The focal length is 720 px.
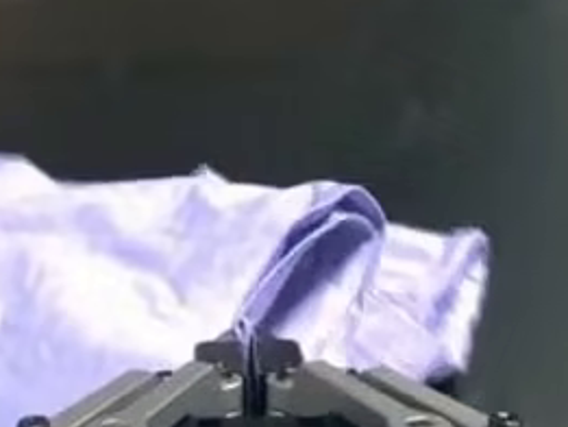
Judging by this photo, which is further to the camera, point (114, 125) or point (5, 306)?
point (114, 125)

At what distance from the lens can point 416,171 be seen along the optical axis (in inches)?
13.60

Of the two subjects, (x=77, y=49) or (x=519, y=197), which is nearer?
(x=519, y=197)

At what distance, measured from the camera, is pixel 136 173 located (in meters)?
0.39

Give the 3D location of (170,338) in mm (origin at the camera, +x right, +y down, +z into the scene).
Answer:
(-41, 45, 256)

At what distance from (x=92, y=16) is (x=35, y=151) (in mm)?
189

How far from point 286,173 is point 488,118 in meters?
0.10

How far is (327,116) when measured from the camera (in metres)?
0.40

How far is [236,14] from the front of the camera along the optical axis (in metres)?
0.52

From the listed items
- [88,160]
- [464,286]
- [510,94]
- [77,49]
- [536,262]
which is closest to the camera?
[464,286]

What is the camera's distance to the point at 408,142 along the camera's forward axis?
36.2 centimetres

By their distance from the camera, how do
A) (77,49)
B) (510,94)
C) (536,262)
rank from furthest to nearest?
(77,49) → (510,94) → (536,262)

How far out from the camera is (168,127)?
42.2cm

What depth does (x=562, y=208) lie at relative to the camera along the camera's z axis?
0.31m

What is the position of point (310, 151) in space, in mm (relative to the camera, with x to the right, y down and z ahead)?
(13, -32, 375)

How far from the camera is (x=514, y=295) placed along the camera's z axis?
28.0cm

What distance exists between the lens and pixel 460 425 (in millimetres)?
165

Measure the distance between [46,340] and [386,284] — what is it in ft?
0.42

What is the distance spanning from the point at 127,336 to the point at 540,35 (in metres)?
0.29

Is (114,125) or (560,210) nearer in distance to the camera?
(560,210)

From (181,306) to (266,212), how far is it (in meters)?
0.05

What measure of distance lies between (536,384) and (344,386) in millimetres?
96

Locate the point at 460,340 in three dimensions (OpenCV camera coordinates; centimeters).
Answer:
(6.1, 4.4, 26.1)
